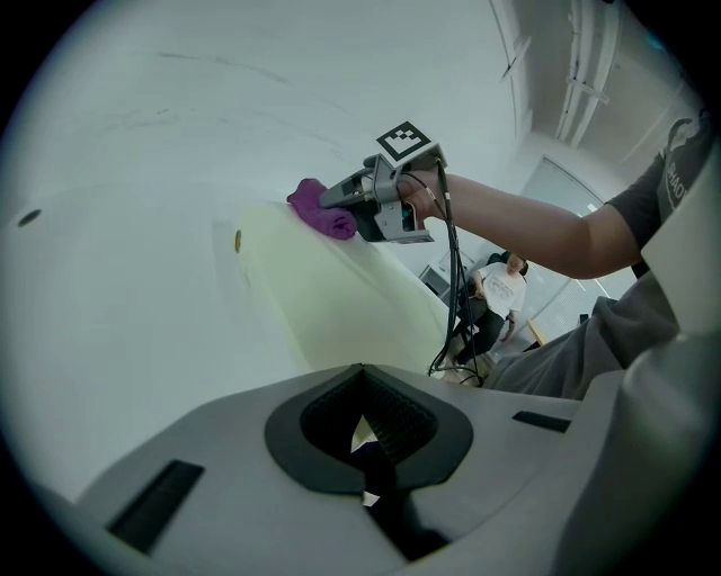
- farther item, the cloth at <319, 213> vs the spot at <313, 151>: The spot at <313, 151>
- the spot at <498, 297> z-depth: 1.551 m
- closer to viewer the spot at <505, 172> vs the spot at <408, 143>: The spot at <408, 143>
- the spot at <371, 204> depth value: 0.238 m
